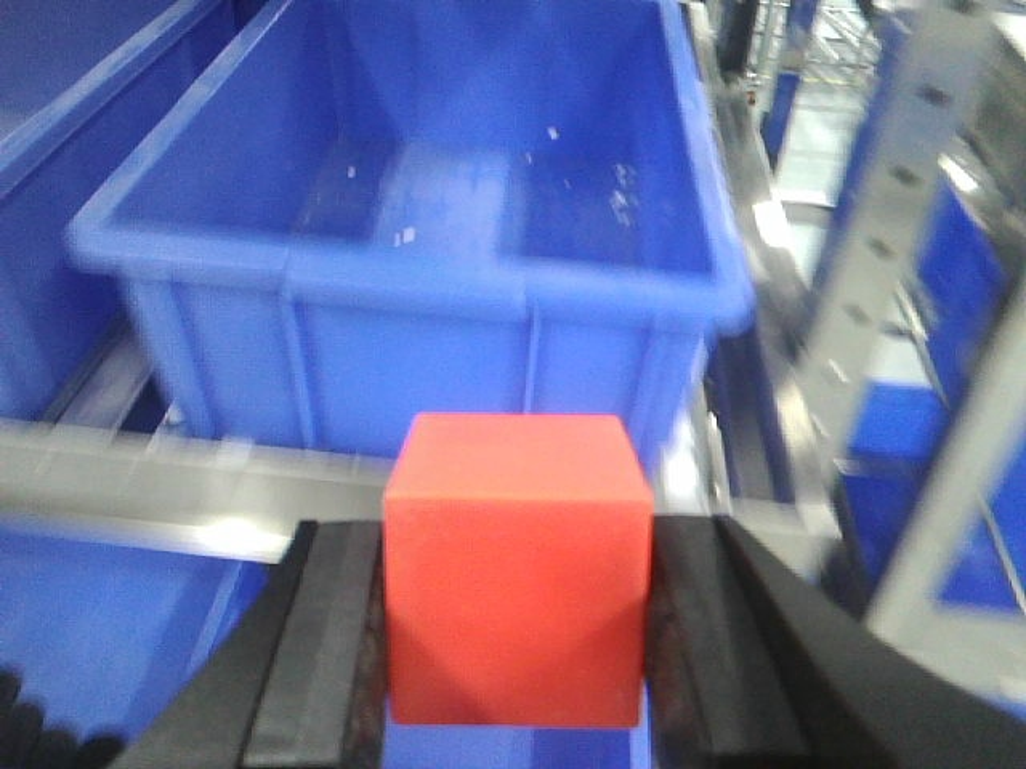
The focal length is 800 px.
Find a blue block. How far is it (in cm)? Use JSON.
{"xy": [411, 207], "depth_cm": 76.0}
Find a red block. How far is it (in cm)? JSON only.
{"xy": [518, 516], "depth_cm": 9.9}
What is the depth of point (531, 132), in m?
0.832
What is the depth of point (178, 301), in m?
0.441
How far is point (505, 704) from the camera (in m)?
0.109
